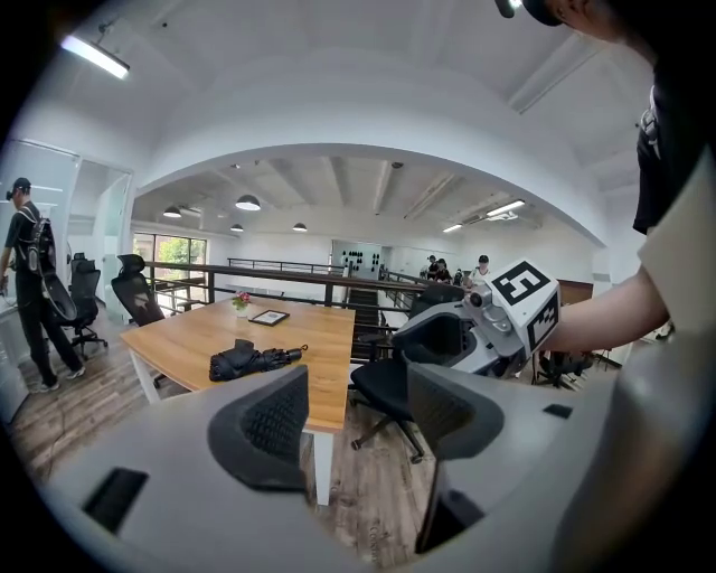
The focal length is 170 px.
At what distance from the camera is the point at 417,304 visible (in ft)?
4.385

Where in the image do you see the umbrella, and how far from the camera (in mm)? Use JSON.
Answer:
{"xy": [252, 359], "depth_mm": 417}

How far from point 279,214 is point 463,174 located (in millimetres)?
6153

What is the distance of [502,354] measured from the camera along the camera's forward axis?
5.14 inches

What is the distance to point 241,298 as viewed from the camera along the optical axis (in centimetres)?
80.8

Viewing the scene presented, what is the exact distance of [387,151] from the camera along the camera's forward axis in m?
1.273

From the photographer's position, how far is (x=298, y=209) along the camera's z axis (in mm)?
5751

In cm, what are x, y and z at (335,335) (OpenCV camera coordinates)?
(-11.7, 25.4, 81.4)

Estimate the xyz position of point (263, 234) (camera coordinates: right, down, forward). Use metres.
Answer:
(-3.735, -1.960, 5.982)

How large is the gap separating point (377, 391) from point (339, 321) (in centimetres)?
45.6

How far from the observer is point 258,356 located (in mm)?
450

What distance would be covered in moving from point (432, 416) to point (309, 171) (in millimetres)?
5258

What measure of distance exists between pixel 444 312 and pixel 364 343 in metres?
0.945

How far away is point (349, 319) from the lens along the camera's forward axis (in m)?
1.071

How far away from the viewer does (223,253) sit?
5.825 meters

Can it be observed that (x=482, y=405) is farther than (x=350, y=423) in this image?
No

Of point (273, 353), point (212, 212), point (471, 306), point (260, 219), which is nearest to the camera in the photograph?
point (471, 306)

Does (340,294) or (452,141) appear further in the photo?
(340,294)
